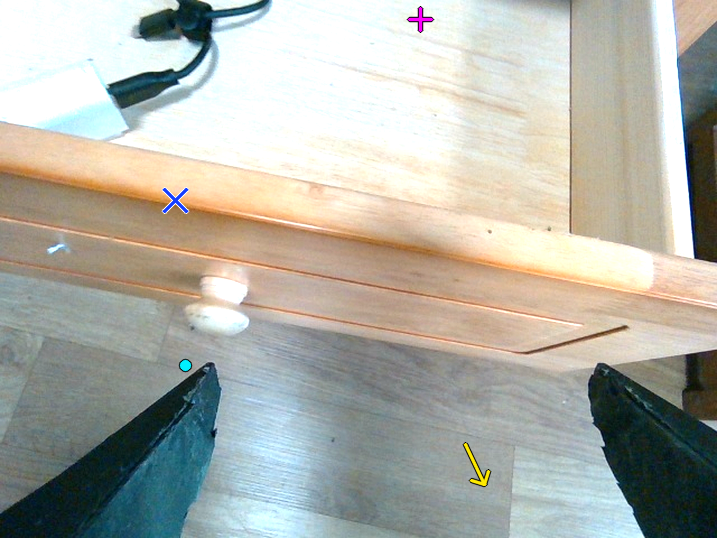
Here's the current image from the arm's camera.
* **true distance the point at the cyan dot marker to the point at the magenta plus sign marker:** 40.2 centimeters
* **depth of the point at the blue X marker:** 11.1 centimeters
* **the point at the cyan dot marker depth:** 48.3 centimeters
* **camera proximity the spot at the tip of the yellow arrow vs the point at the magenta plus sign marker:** The point at the magenta plus sign marker
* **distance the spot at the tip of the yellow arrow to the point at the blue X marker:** 47.8 centimeters
